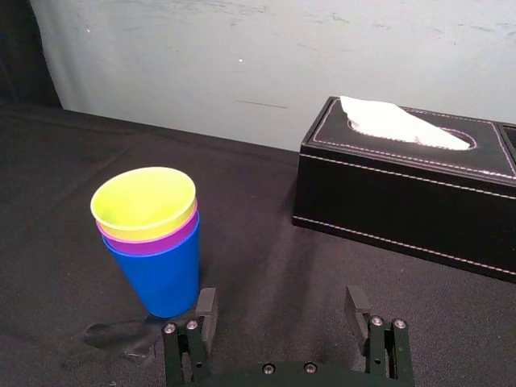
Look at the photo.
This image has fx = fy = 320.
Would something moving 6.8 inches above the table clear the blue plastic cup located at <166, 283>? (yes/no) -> yes
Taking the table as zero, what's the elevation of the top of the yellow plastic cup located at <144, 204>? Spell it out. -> four inches
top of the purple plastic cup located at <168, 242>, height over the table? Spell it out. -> four inches
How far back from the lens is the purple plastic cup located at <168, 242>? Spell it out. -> seven inches
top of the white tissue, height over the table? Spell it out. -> four inches
